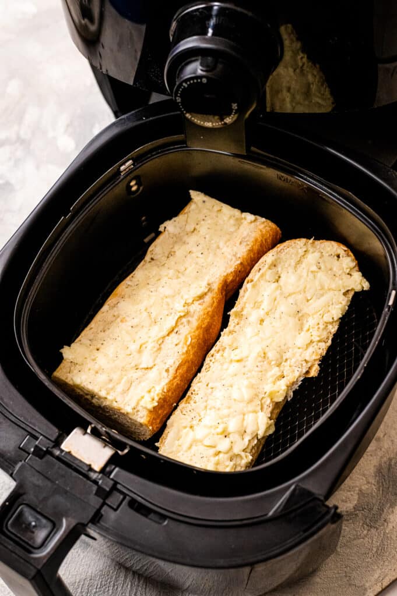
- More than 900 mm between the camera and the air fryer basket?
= no
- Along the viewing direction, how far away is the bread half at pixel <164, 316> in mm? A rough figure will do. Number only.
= 532
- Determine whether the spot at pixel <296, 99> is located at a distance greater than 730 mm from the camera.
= no
